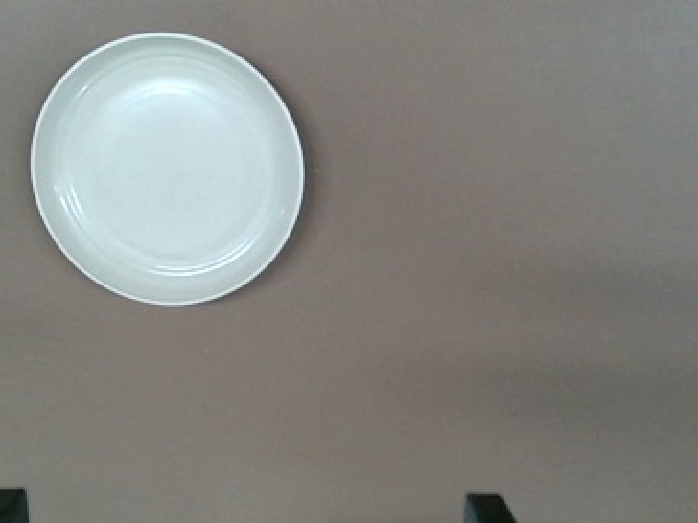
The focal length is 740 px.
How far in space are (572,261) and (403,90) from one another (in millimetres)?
183

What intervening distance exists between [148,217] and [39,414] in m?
0.20

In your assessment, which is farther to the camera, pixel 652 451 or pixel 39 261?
pixel 652 451

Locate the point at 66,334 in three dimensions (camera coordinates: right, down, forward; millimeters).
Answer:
(-228, 59, 584)

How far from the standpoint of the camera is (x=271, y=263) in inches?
22.49

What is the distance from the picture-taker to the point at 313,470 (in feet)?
2.03

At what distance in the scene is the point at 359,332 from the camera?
0.59 metres

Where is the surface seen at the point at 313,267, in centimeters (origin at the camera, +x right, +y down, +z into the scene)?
(-2.8, 0.4, 57.3)

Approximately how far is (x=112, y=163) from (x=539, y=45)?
1.062 feet

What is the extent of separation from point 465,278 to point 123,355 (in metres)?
0.28

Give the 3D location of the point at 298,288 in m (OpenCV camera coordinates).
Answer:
(-0.040, 0.021, 0.577)

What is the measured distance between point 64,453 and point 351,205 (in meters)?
0.32

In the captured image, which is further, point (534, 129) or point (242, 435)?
point (242, 435)

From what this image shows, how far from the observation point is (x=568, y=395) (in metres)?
0.60

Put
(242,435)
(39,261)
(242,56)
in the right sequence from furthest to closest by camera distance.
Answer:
(242,435) > (39,261) > (242,56)

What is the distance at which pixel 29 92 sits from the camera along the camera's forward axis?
53.5cm

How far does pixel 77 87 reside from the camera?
51.6 cm

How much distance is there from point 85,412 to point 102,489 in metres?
0.07

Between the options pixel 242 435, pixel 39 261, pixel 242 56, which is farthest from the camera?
pixel 242 435

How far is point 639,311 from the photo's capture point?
1.924 ft

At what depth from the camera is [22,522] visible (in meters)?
0.15

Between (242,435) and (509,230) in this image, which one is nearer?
(509,230)

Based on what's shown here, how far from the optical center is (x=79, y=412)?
602mm
